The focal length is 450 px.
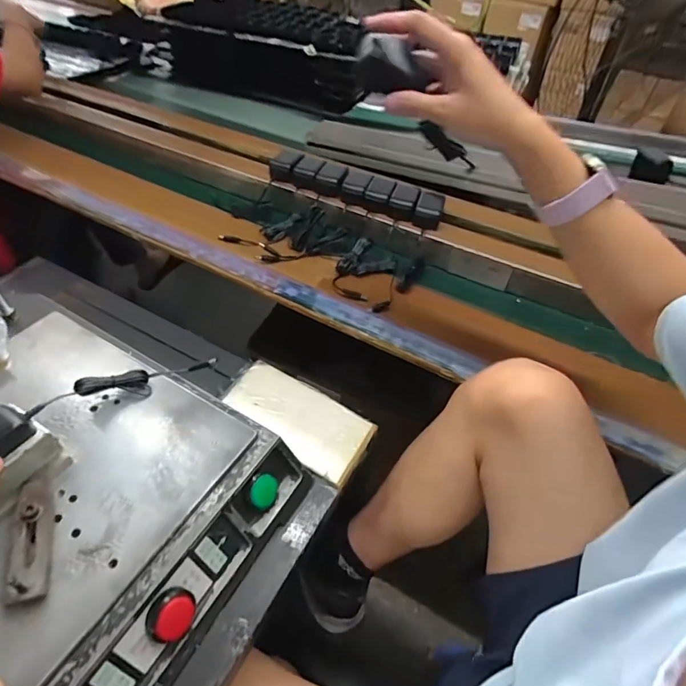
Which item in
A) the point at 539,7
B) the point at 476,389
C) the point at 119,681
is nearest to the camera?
the point at 119,681

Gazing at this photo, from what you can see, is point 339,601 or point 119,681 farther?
point 339,601

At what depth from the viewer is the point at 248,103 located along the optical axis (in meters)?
1.152

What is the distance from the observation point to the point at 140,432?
49.3 cm

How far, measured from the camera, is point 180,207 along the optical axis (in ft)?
2.604

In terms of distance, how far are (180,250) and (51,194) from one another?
28.6 centimetres

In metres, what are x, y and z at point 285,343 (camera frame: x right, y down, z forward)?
(-0.118, 0.001, 0.906)

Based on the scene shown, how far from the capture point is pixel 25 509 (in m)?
0.399

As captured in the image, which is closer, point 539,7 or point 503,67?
point 503,67

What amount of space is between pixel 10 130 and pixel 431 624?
141.9 cm

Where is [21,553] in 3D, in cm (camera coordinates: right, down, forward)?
(-27.9, 18.3, 38.7)

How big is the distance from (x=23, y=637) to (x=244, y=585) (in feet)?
0.629

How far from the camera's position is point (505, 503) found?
18.71 inches

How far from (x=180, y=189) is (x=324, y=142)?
1.000ft

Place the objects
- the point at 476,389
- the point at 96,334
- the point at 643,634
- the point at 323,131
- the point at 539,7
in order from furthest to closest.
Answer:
the point at 539,7
the point at 323,131
the point at 96,334
the point at 476,389
the point at 643,634

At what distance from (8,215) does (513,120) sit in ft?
4.802

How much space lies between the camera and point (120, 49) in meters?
1.260

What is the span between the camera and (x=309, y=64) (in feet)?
3.405

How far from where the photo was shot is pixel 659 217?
64.0cm

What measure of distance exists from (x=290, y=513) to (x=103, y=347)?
314 millimetres

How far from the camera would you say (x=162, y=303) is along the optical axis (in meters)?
1.641

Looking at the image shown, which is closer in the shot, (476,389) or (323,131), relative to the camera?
(476,389)

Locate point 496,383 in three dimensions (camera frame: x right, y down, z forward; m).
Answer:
(0.165, 0.043, 0.479)
